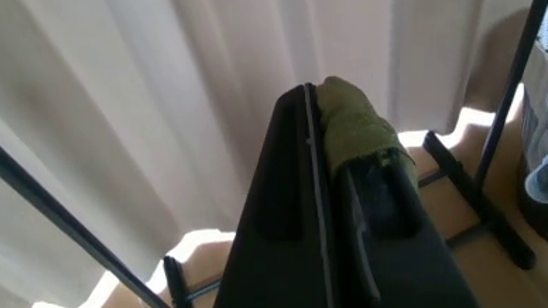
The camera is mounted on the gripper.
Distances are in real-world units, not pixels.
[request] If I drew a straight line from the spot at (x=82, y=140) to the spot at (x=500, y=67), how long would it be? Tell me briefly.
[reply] Roughly 919 millimetres.
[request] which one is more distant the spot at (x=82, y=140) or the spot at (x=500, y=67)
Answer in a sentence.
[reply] The spot at (x=500, y=67) is further away.
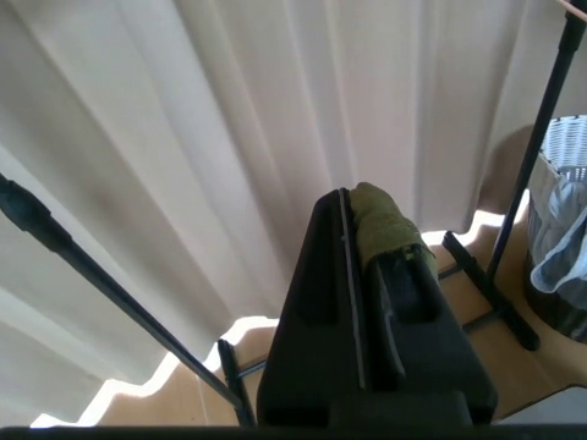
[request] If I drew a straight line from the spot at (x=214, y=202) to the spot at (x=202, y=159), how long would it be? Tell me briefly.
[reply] Roughly 139 millimetres.
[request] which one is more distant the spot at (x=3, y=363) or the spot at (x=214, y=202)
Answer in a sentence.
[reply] The spot at (x=3, y=363) is further away.
